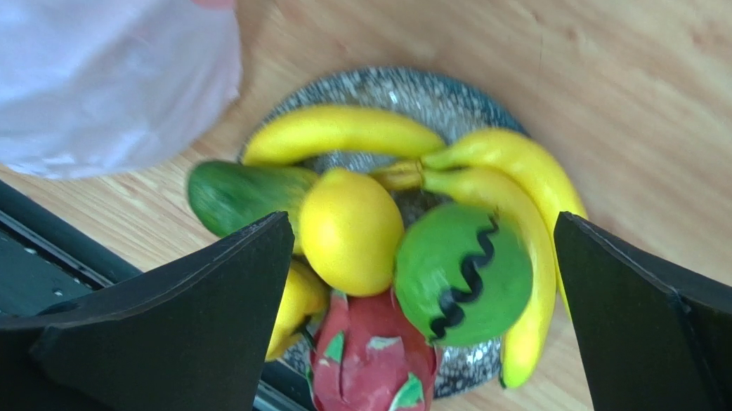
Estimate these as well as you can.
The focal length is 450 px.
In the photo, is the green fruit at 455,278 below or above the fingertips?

The green fruit at 455,278 appears below the fingertips in the photo.

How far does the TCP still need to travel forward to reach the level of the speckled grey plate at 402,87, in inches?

That'd be 7.5 in.

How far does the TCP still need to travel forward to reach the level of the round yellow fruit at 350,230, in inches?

That'd be 2.5 in.

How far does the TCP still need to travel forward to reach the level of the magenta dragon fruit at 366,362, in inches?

That'd be 0.3 in.

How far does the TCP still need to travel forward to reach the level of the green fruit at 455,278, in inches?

That'd be 0.9 in.

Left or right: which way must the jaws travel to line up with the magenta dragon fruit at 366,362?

Left, I think.

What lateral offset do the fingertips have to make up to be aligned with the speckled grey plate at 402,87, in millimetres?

My estimate is 17 mm left.

